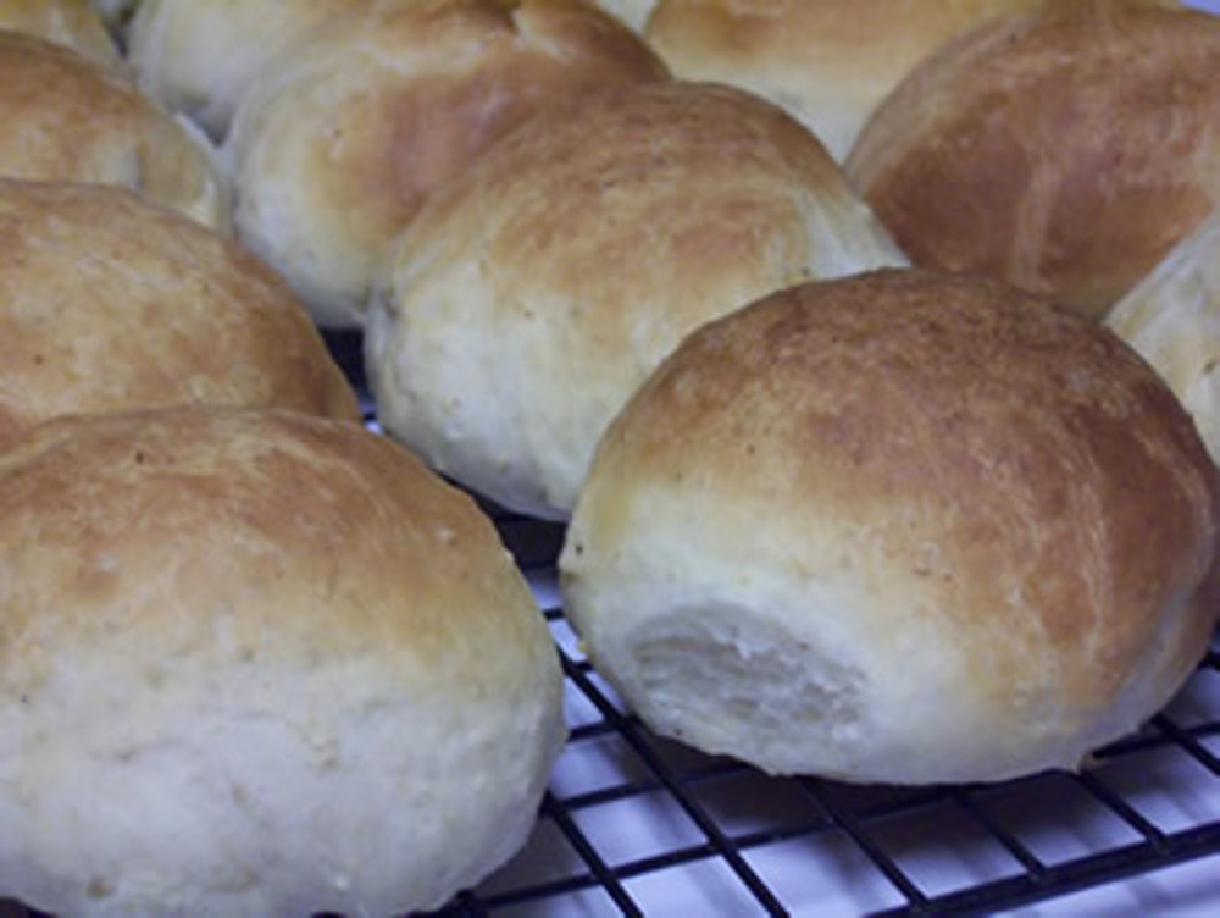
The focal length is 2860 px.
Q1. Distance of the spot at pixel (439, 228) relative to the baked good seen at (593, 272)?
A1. Estimated: 3.4 cm.

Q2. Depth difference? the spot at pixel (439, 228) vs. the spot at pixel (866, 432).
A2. 7.8 cm behind.

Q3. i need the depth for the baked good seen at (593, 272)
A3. 40.8 cm from the camera.

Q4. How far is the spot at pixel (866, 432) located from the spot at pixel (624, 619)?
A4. approx 3.9 cm

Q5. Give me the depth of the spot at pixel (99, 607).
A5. The camera is 32.1 cm from the spot at pixel (99, 607).

